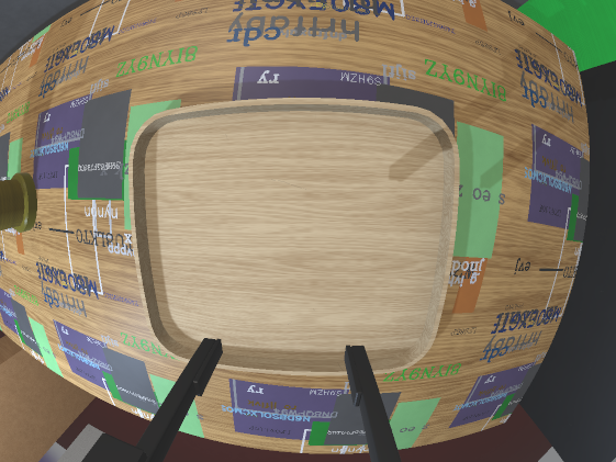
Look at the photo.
camera-to-tray seen at (294,231) distance: 21.2 cm
camera-to-spot at pixel (220,93) distance: 19.4 cm
camera-to-spot at pixel (430,330) distance: 21.3 cm
camera-to-spot at pixel (500,329) distance: 23.6 cm
camera-to-spot at pixel (417,308) distance: 22.5 cm
camera-to-spot at pixel (20,292) distance: 23.6 cm
range to the spot at pixel (250,63): 18.9 cm
straight-line distance the spot at pixel (430,330) to the tray seen at (294,231): 16.2 cm
